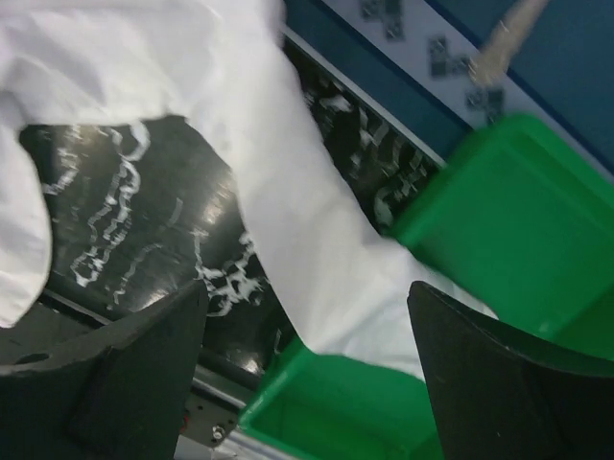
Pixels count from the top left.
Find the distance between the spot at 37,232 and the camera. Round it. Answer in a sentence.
Seen from the camera, the spot at 37,232 lies at a depth of 34 cm.
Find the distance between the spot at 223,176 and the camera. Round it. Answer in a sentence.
Seen from the camera, the spot at 223,176 lies at a depth of 33 cm.
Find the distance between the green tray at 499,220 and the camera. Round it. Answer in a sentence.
Seen from the camera, the green tray at 499,220 lies at a depth of 35 cm.
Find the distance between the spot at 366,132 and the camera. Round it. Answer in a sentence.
Seen from the camera, the spot at 366,132 lies at a depth of 31 cm.
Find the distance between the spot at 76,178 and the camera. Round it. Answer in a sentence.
Seen from the camera, the spot at 76,178 lies at a depth of 33 cm.
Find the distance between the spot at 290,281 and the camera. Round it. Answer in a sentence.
Seen from the camera, the spot at 290,281 lies at a depth of 31 cm.
